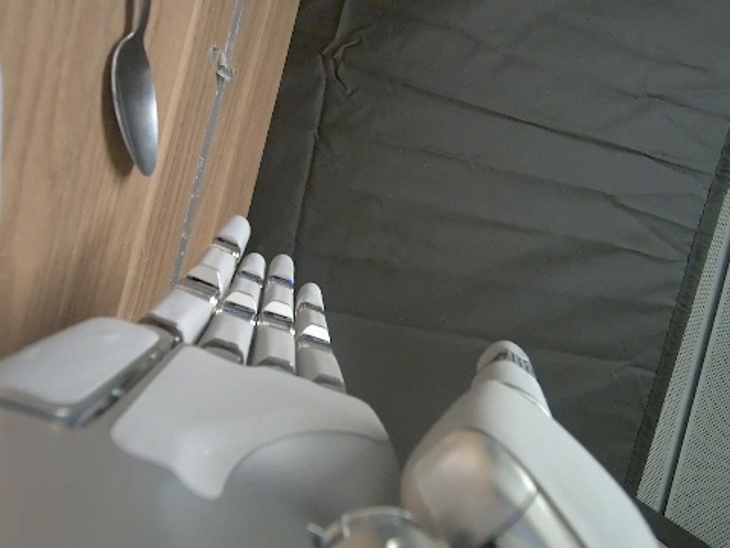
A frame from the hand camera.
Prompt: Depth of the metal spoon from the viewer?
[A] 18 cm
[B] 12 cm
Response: A

